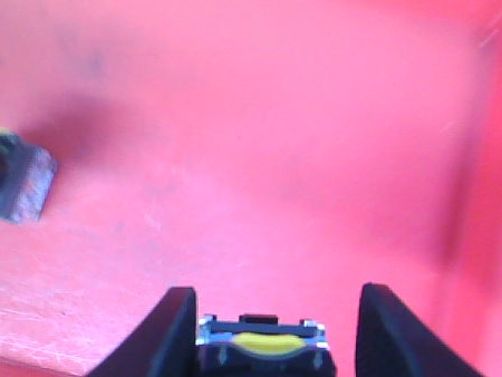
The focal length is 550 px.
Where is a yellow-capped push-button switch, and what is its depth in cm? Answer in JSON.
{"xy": [261, 344], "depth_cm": 10.4}
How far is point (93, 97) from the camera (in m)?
0.282
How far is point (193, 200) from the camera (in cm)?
27.7
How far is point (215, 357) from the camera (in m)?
0.101
